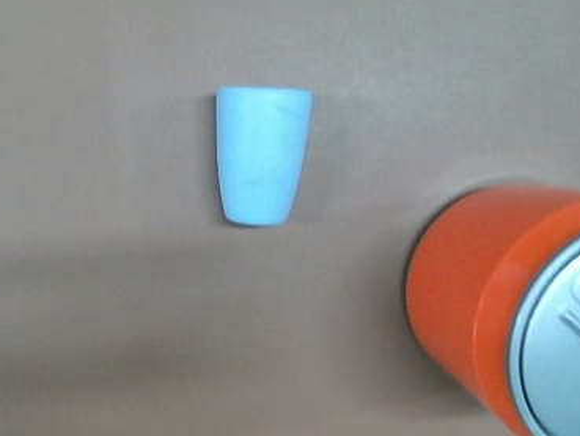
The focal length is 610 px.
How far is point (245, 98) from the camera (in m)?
0.465
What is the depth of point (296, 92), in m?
0.465
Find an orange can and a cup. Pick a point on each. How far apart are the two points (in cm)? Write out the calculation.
Orange can: pixel (569, 306), depth ~ 35.5 cm
Cup: pixel (263, 123), depth ~ 46.7 cm
Offset in the image plane ~ 22.3 cm
Depth offset = 46.7 - 35.5 = 11.2 cm
Straight-line distance = sqrt(offset in the image plane**2 + depth offset**2) = sqrt(22.3**2 + 11.2**2) = 25.0 cm
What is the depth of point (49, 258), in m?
0.561
